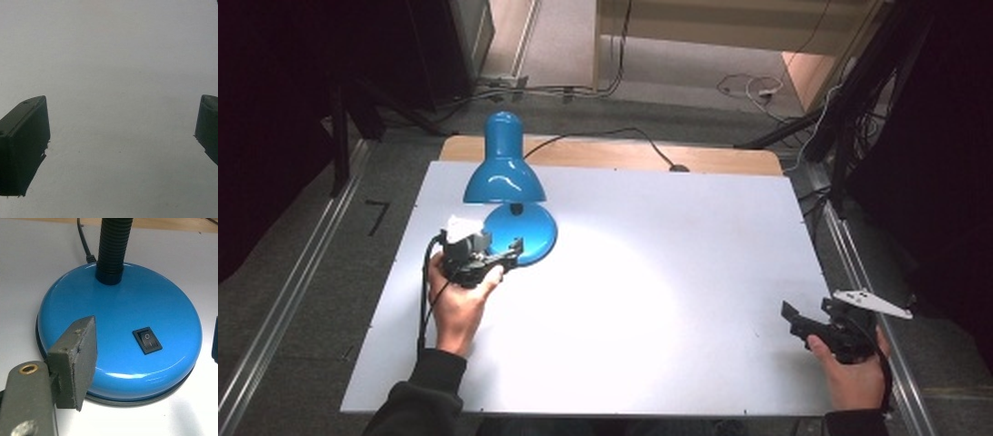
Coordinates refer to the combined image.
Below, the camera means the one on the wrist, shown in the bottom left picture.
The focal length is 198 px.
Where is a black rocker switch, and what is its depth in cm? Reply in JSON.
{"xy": [147, 341], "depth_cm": 14.5}
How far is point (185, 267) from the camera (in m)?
0.27
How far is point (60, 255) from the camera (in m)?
0.23
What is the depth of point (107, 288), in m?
0.17
